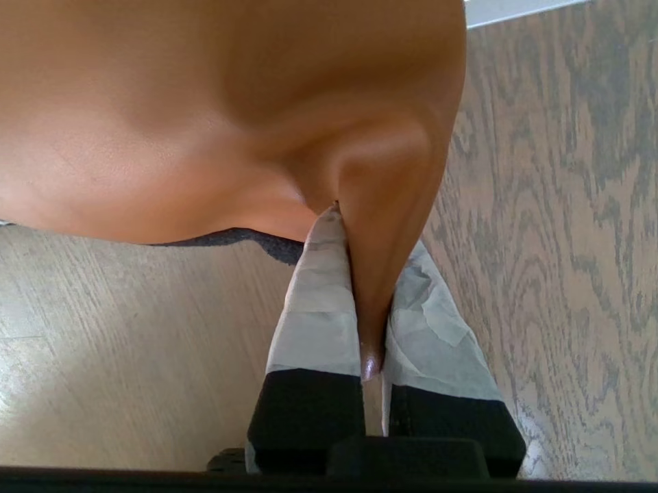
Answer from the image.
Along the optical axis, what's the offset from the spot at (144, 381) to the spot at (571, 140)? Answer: -18.5 cm.
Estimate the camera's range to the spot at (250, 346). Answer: 42.9 cm.
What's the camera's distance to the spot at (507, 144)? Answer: 30.6 cm.
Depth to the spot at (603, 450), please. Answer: 38.7 cm.
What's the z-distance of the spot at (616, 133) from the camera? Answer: 28.8 cm.
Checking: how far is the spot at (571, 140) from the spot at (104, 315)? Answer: 45.2 cm.
